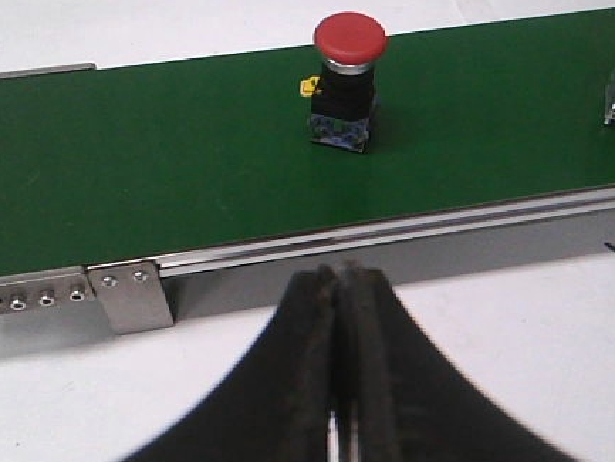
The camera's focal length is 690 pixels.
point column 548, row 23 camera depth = 45.9 centimetres
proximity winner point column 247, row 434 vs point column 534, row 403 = point column 247, row 434
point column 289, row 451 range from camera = 6.9 centimetres
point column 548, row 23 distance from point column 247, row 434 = 45.2 centimetres
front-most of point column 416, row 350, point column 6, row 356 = point column 416, row 350
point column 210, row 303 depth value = 42.6 centimetres
